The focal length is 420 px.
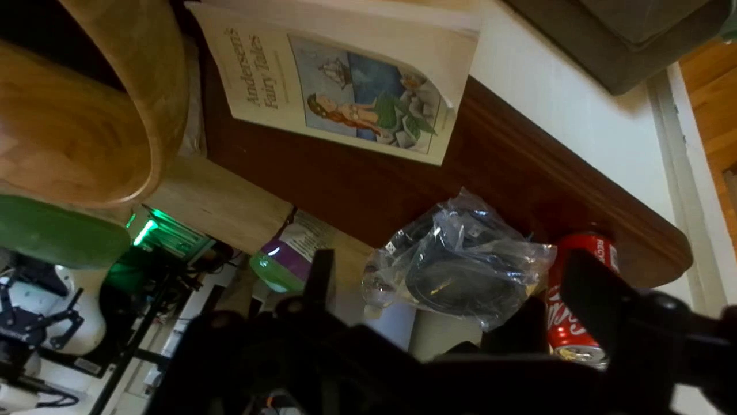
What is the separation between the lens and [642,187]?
2.123 ft

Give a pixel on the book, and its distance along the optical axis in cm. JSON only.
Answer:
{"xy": [346, 89], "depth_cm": 33.0}

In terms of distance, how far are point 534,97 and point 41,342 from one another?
0.85 meters

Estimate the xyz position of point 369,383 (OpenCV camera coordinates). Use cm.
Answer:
(0.0, 3.3, 8.1)

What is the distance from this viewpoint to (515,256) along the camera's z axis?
41.3cm

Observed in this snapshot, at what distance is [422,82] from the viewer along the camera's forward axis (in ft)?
1.01

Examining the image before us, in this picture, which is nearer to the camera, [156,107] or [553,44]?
[156,107]

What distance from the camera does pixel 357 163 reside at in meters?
0.44

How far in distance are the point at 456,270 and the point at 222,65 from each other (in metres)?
0.29

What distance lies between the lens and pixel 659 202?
2.139 ft

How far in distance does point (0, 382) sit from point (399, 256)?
603mm

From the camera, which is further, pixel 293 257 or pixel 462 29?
pixel 293 257

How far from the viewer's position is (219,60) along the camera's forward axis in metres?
0.34

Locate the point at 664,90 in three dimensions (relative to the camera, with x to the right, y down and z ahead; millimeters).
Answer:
(553, -226, 797)

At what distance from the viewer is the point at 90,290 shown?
103.2 centimetres

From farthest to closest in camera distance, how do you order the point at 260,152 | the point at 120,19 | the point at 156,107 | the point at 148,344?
the point at 148,344, the point at 260,152, the point at 156,107, the point at 120,19

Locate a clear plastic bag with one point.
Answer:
(460,259)

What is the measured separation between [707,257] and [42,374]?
100.2 centimetres

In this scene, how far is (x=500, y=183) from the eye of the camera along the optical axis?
411 mm
